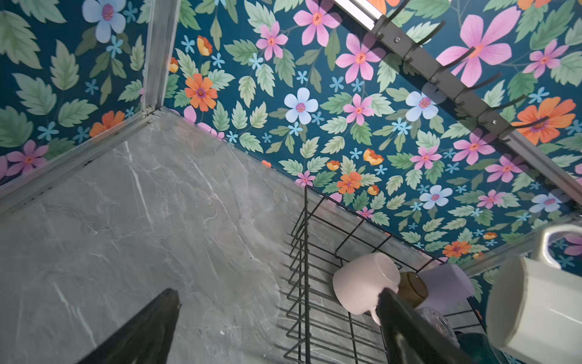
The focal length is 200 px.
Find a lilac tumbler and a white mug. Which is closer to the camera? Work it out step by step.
Lilac tumbler: at (449, 286), depth ≈ 40.6 cm
White mug: at (370, 273), depth ≈ 34.7 cm
Comparison: 34.7 < 40.6
Answer: white mug
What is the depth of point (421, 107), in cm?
50.3
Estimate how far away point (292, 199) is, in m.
0.56
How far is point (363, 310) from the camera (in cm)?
37.1
